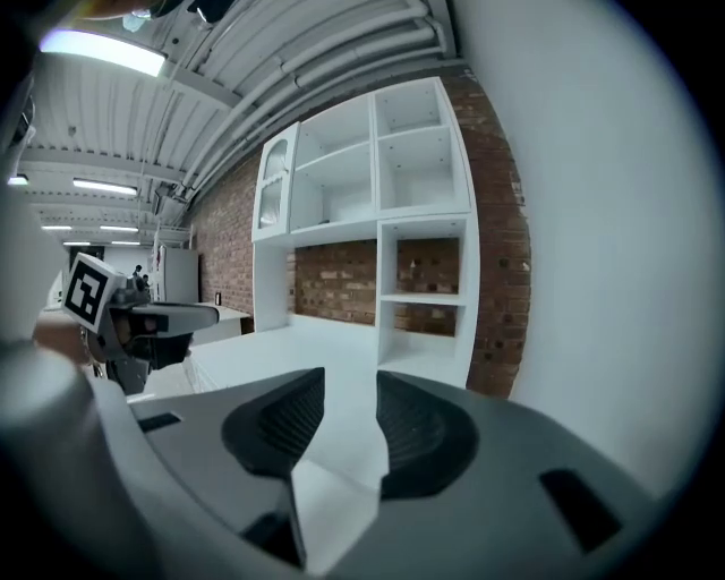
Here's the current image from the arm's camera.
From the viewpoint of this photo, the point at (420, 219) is 47.9 cm away.
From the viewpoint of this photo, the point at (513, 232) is 58.7 cm away.
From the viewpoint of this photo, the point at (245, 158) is 142.4 cm away.
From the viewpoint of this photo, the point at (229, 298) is 156.3 cm away.
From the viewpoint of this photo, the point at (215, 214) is 171.3 cm away.
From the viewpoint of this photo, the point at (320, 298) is 103.1 cm away.
